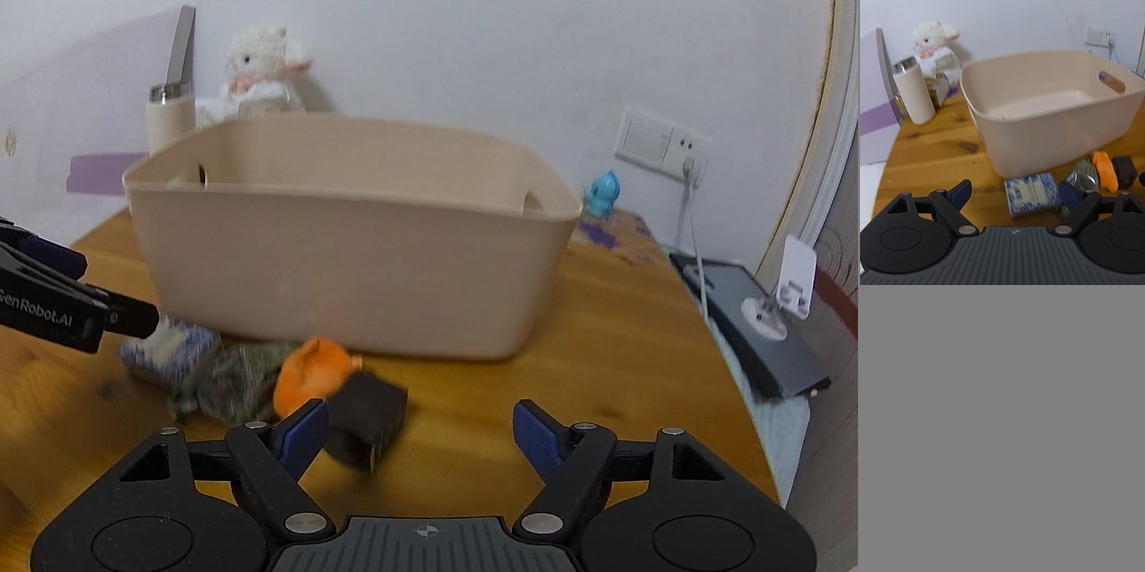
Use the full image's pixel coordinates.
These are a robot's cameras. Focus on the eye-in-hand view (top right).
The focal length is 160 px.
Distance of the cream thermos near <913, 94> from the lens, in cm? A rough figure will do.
31 cm
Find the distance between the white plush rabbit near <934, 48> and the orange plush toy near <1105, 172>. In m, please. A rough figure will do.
0.51 m
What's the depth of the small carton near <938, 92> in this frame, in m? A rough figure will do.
0.39 m
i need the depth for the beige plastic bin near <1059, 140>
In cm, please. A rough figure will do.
18 cm
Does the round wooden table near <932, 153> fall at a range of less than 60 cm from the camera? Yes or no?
yes
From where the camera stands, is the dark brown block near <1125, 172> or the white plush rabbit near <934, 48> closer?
the dark brown block
